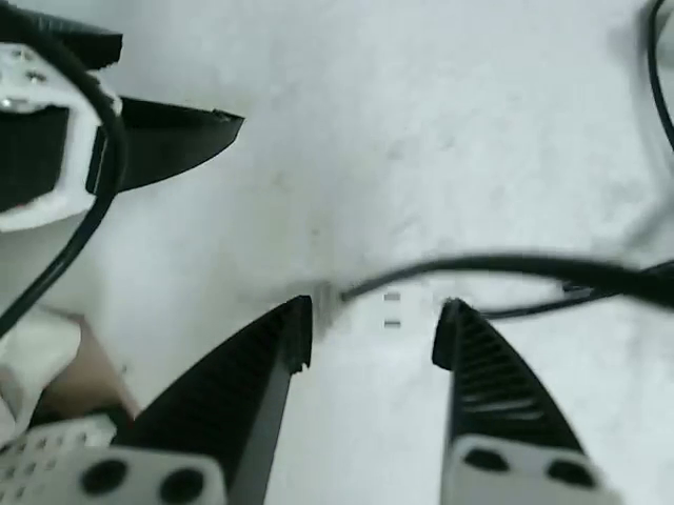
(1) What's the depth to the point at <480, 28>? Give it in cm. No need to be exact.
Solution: ~26 cm
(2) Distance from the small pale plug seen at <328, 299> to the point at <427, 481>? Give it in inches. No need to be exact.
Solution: ~3 in
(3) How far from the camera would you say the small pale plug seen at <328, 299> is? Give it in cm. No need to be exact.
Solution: ~23 cm
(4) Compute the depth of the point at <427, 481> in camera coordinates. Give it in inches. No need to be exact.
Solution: ~8 in
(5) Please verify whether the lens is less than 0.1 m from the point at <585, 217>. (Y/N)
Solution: N
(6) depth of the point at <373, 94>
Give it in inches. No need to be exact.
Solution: ~10 in
